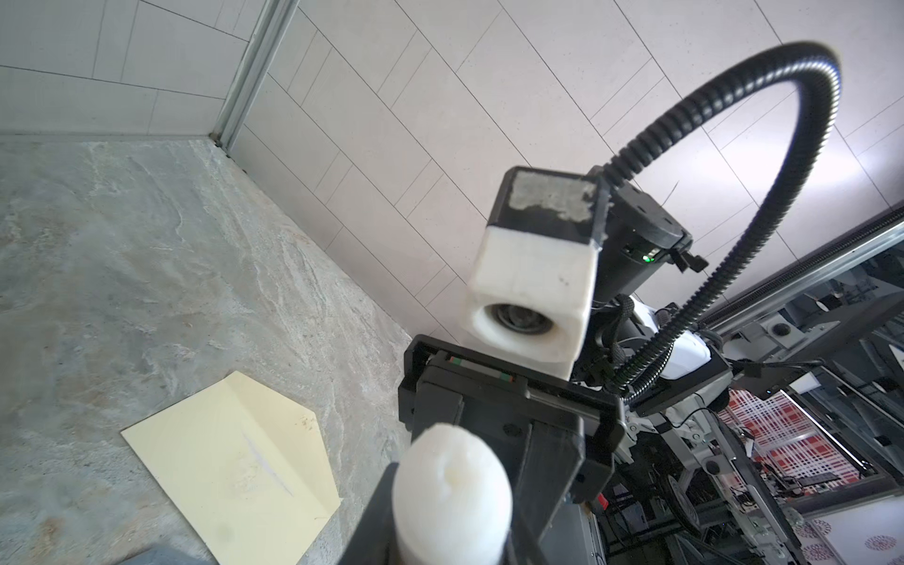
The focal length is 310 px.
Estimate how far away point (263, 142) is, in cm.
72.5
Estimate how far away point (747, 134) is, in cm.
55.3
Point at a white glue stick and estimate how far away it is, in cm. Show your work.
Pixel: (450, 485)
Edges: (391, 494), (511, 494)
Size in pixels = 511 − 391 = 120 px
Actual size ≈ 2.3 cm
Depth = focal length × actual size / size in pixels = 310 × 2.3 / 120 = 5.9 cm
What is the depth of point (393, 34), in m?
0.59
